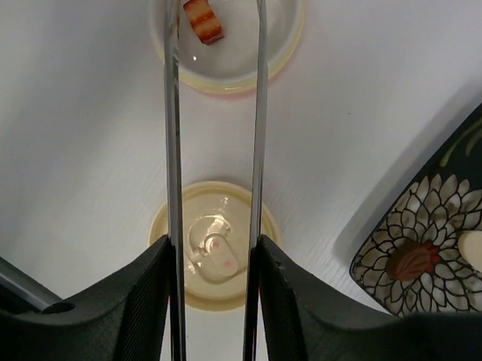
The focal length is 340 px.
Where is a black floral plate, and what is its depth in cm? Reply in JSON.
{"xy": [452, 198], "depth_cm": 27.7}
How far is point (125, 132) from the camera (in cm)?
31.2
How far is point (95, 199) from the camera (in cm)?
32.2
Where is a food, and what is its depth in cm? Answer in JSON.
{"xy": [207, 27], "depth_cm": 26.2}
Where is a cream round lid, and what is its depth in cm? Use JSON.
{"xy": [216, 207], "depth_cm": 30.2}
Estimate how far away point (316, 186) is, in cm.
29.8
